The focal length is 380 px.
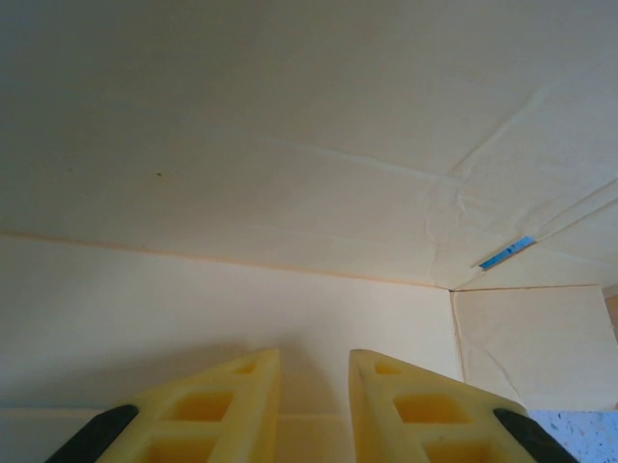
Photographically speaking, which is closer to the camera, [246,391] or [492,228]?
[246,391]

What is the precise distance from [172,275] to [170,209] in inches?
0.98

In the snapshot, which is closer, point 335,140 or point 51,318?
point 335,140

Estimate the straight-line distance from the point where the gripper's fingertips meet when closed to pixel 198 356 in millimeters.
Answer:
30

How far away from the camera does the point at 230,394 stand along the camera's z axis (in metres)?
0.069

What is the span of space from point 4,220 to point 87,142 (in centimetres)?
3.9

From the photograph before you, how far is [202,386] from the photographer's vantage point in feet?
0.232

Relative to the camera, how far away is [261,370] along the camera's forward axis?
0.077 meters

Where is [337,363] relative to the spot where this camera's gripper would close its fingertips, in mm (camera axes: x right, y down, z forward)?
(7, 4, 15)

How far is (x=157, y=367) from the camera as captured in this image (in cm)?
9.2

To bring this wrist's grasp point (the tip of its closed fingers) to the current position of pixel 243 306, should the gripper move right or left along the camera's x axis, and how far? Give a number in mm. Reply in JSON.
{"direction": "left", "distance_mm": 20}

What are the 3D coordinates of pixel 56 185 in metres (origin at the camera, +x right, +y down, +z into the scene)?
(-0.051, -0.009, 0.075)

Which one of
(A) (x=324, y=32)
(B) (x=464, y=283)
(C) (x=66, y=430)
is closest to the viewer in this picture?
(A) (x=324, y=32)

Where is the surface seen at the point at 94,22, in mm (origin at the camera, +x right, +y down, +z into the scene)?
(-27, -27, 47)

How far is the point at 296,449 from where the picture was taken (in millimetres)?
94

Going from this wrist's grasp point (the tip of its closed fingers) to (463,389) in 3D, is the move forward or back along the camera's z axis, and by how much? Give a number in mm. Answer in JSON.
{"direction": "back", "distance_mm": 24}

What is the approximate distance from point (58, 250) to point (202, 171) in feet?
0.164

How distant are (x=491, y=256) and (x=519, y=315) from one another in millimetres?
36

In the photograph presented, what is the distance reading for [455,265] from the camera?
4.66 inches

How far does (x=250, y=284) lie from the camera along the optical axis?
0.109m

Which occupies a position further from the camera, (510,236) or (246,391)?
(510,236)

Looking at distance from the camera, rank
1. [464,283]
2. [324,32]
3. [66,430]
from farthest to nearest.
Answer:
[464,283], [66,430], [324,32]

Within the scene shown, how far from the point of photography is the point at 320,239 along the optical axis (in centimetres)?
10.0

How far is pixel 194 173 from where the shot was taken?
0.074 m

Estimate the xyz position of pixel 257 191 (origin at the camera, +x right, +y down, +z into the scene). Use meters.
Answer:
(-0.011, -0.008, 0.080)

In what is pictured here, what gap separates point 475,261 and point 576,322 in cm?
5.0

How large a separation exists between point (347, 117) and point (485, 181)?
38 millimetres
